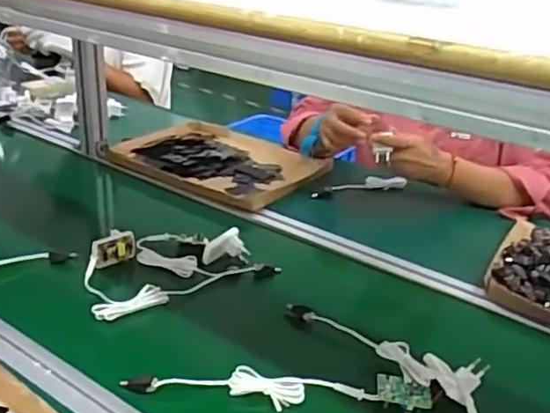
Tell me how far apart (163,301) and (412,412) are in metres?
0.333

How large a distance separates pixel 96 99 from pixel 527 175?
0.817 meters

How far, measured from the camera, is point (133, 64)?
1.805 m

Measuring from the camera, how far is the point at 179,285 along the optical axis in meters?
0.833

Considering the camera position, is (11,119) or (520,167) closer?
(520,167)

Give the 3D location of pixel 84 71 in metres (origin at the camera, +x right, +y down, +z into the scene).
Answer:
(-0.361, -0.255, 1.162)

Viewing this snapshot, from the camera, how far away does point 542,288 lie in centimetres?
82.7

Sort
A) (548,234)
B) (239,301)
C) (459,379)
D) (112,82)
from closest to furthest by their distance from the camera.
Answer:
1. (459,379)
2. (239,301)
3. (548,234)
4. (112,82)

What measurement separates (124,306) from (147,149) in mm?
562

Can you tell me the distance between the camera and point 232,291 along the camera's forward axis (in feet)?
2.799

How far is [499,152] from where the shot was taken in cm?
121.4

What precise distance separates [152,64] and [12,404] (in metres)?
1.351

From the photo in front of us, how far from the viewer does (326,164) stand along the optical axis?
4.100ft

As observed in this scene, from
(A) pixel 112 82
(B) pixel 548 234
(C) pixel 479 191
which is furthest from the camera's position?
(A) pixel 112 82

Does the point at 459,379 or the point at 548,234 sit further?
the point at 548,234

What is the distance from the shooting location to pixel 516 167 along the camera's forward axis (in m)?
1.136

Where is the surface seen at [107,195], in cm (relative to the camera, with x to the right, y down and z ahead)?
(-33.9, -2.3, 124.7)

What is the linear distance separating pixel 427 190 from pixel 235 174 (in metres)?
0.368

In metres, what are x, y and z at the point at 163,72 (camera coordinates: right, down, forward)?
(-0.335, -0.400, 1.841)

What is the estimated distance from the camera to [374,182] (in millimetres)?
1161

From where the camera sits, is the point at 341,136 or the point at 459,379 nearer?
the point at 459,379

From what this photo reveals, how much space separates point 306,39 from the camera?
1.188ft

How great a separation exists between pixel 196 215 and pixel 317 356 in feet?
1.589
